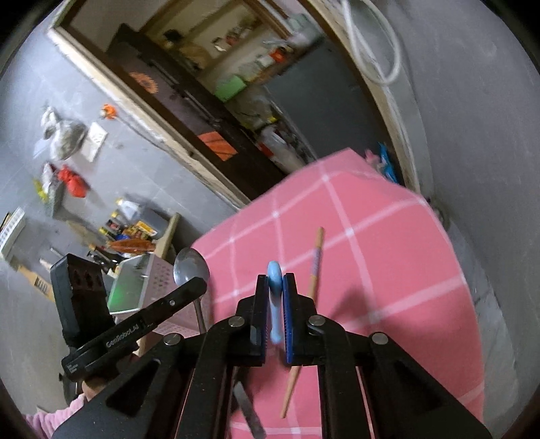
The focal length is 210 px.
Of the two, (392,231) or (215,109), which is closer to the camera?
(392,231)

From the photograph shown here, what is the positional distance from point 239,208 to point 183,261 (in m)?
0.663

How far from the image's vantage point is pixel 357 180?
24.0 cm

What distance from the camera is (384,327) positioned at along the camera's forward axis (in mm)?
137

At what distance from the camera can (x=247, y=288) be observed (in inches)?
11.52

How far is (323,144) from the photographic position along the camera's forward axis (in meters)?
1.011

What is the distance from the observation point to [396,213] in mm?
184

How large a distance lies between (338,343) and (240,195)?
783 mm

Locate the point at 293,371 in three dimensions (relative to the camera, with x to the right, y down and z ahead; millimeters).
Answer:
(23, 146, 174)

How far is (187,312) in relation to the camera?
26.9 cm

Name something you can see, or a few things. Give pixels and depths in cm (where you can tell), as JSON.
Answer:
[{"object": "pink checked cloth", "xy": [388, 270], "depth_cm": 16.2}, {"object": "flat metal utensil", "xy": [249, 413]}, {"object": "light blue plastic utensil", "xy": [274, 281], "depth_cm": 11.2}, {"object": "wooden chopstick", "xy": [316, 267], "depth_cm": 22.5}]

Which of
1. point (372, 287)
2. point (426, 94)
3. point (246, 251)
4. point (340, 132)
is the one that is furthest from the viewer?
point (340, 132)

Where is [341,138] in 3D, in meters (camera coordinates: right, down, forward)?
(0.375, -0.473, 0.991)

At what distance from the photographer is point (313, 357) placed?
64 millimetres

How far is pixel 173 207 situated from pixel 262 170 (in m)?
0.916

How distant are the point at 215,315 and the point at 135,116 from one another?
2.228ft

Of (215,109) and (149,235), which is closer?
(149,235)

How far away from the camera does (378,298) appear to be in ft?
0.513
